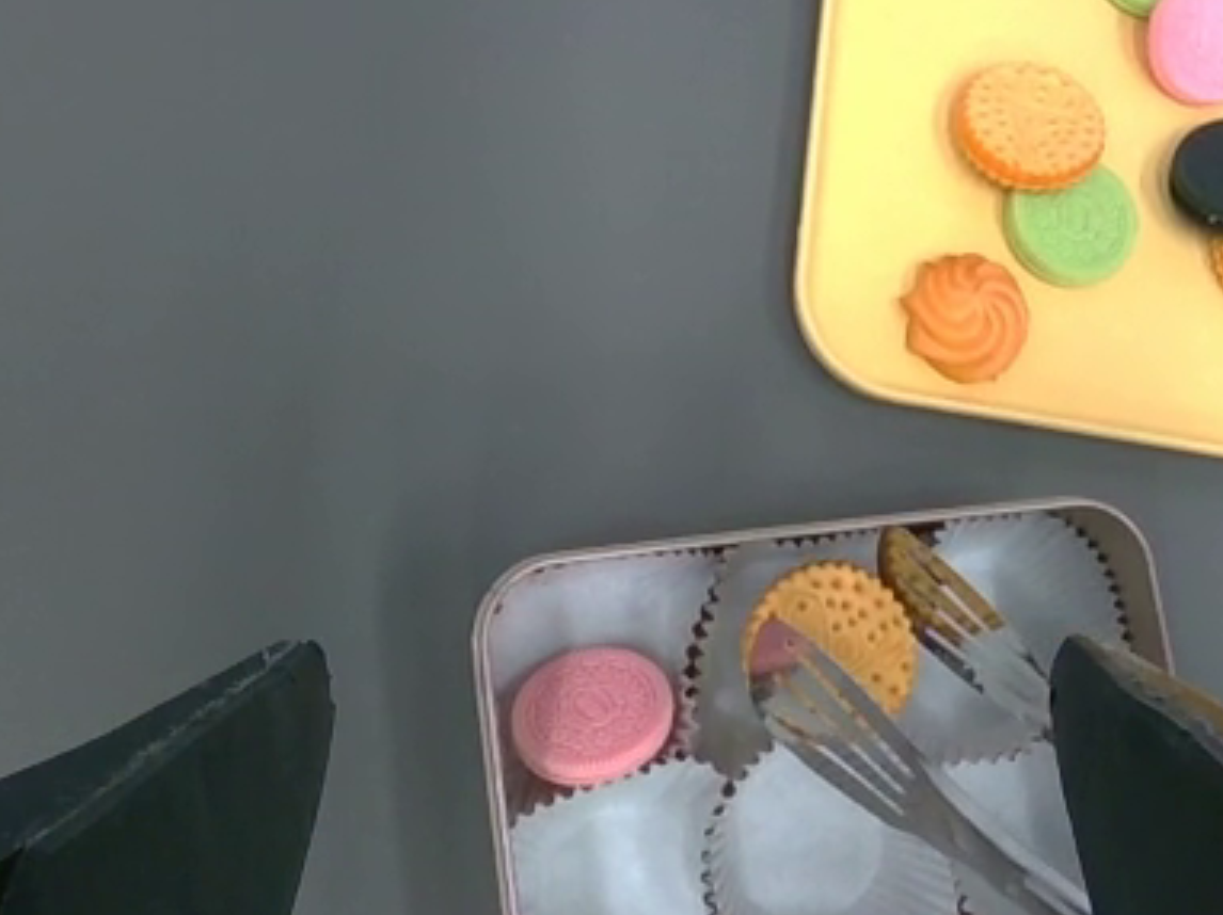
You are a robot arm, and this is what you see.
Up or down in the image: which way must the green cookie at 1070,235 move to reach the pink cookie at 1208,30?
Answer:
Up.
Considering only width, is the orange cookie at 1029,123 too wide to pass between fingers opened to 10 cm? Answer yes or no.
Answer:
No.
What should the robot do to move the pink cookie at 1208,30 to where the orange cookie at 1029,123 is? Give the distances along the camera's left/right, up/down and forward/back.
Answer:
6.5 cm to the left / 3.7 cm down / 1.8 cm back.
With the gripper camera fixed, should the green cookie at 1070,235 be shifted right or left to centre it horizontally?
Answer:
Left.
